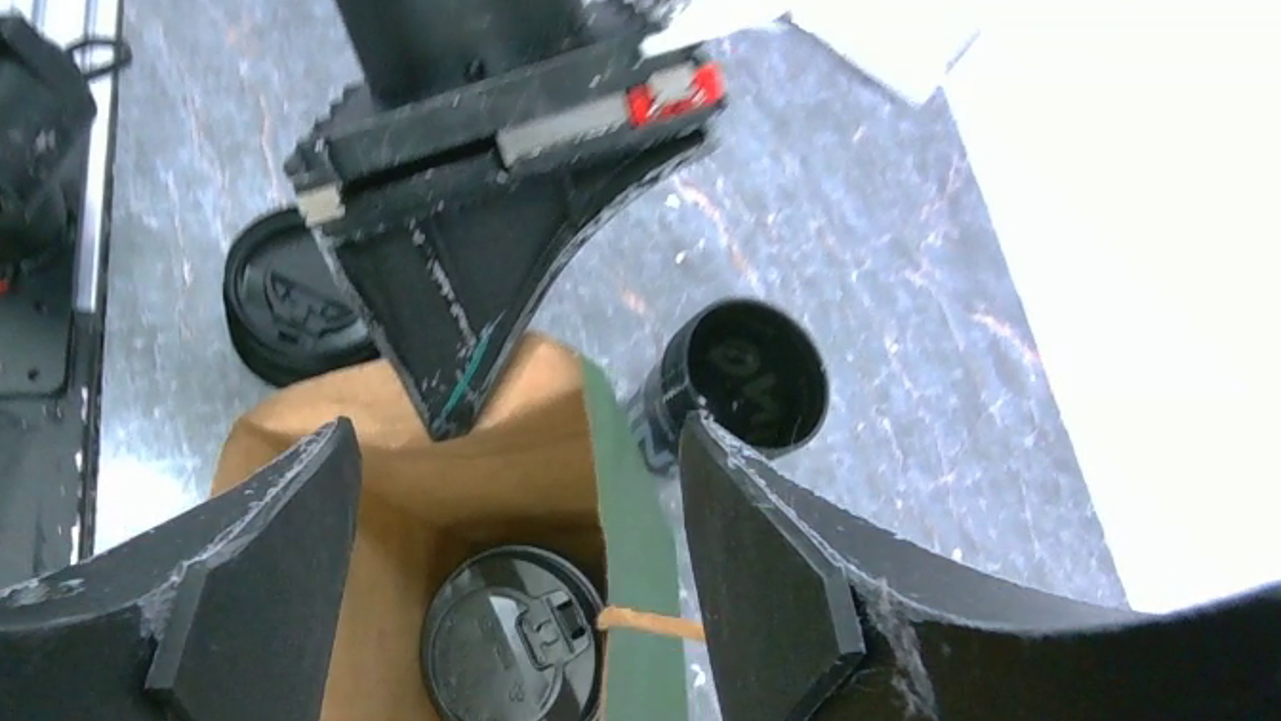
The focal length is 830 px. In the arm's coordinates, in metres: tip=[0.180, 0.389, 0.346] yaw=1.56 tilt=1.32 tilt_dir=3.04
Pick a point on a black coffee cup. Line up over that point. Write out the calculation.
Black coffee cup: pixel (736, 370)
Going straight down, the gripper lands at: (333, 620)
Gap right in the image ≈ 0.222 m
Gap up in the image ≈ 0.145 m
Image right, in the arm's axes = (cos(yaw), sin(yaw)) = (cos(1.56), sin(1.56)) = (0.011, 1.000)
Image up, in the arm's axes = (-sin(yaw), cos(yaw)) = (-1.000, 0.011)
Move = gap right × image right + gap up × image up = 0.222 × (0.011, 1.000) + 0.145 × (-1.000, 0.011) = (-0.143, 0.224) m
Goal = tip + move = (0.180, 0.389) + (-0.143, 0.224) = (0.037, 0.613) m
Distance to move = √((-0.143)² + 0.224²) = 0.266 m
Lined up already (within 0.02 m)? 0.266 ≥ 0.02, so no
